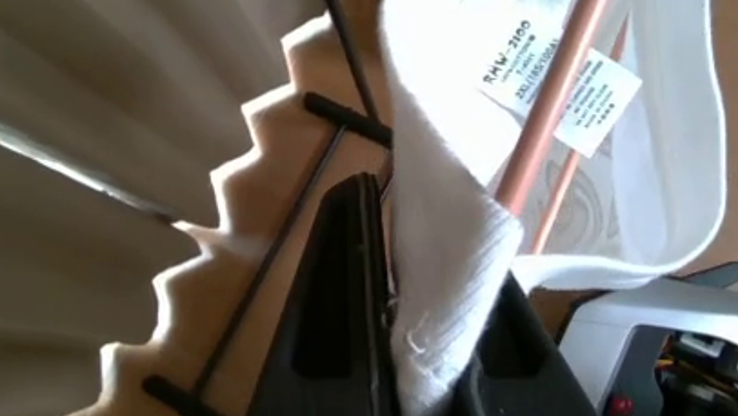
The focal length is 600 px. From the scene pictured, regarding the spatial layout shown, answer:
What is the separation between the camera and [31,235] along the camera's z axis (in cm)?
93.4

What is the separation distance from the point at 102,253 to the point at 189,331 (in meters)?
0.336

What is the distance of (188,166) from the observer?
1.297 m

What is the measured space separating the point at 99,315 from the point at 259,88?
626 millimetres

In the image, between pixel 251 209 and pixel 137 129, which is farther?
pixel 251 209

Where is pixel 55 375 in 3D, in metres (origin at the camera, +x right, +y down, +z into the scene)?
(-0.639, 0.341, 1.179)

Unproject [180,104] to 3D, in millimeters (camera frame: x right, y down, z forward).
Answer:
(-354, -196, 1117)

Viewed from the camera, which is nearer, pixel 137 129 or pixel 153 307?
pixel 137 129

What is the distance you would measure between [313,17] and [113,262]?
76.7 cm

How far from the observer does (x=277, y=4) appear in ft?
4.496

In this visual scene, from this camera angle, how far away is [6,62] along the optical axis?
2.440 feet

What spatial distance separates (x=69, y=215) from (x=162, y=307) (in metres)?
0.489

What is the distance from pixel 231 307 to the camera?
1.381 m

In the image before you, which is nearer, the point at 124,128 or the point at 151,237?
the point at 124,128

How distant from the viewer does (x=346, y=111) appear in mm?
1424

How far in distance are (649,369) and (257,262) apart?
0.847 metres

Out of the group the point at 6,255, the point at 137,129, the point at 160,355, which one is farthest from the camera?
the point at 160,355

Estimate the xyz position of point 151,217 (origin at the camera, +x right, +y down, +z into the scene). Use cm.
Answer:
(-43.8, 1.7, 118.6)

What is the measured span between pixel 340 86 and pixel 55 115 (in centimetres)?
77.1

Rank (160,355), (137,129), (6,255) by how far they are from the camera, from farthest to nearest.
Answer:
(160,355) → (137,129) → (6,255)

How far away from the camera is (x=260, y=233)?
1416 millimetres

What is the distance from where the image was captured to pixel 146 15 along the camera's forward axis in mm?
976

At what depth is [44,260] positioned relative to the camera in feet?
3.227
